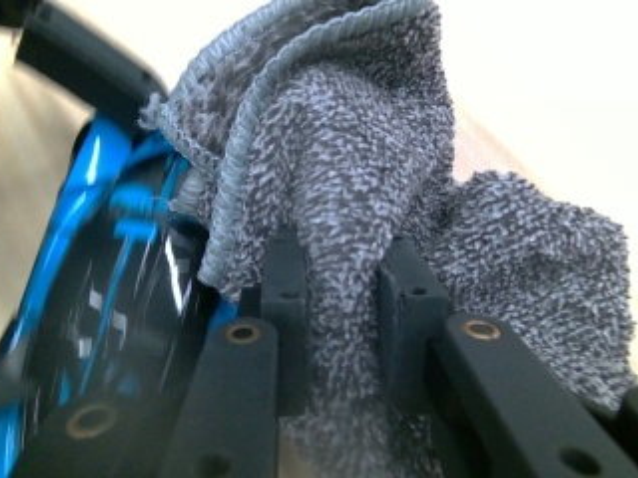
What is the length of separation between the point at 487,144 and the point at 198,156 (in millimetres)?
120

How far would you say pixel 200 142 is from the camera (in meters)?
0.084

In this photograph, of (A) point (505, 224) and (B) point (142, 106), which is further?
(B) point (142, 106)

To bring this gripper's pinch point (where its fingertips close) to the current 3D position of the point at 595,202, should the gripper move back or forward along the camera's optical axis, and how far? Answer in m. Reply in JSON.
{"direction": "forward", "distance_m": 0.046}

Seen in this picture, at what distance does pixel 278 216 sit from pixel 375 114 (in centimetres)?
2.8

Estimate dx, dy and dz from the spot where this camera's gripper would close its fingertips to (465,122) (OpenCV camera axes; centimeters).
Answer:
(5.3, -5.1, 5.5)

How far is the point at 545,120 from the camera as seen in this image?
0.559ft

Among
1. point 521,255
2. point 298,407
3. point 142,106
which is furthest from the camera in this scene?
point 142,106

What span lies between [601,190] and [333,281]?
0.432 feet

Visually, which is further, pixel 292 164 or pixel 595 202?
pixel 595 202

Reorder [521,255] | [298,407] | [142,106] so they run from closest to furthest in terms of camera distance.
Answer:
1. [298,407]
2. [521,255]
3. [142,106]

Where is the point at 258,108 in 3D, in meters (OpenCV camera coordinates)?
(-0.012, -0.025, 0.081)

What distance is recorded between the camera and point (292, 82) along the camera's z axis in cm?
8.2

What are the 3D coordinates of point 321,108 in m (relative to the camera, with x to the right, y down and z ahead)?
(0.000, -0.024, 0.081)

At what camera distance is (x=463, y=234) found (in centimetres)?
9.6

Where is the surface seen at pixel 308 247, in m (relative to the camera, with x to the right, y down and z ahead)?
(-0.002, 0.002, 0.080)

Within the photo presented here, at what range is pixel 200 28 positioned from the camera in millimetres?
179

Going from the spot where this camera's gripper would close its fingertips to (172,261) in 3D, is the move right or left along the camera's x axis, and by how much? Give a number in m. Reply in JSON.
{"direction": "left", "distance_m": 0.038}

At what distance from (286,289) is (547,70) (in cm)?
16.5

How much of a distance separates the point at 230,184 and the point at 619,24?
197mm

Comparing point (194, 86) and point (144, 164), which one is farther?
point (144, 164)

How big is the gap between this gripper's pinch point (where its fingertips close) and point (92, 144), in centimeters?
8.1

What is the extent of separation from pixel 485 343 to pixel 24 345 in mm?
107

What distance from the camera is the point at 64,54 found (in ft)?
0.372

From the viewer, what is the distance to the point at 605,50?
0.184 meters

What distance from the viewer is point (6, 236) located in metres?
0.143

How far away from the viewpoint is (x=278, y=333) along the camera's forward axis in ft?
0.226
